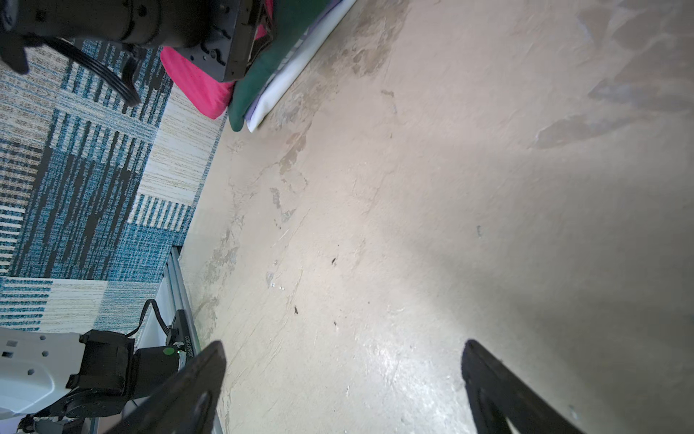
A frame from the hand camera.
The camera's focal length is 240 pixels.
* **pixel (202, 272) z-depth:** 43.4 centimetres
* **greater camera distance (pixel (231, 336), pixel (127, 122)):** pixel (127, 122)
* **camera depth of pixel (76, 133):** 45.2 centimetres
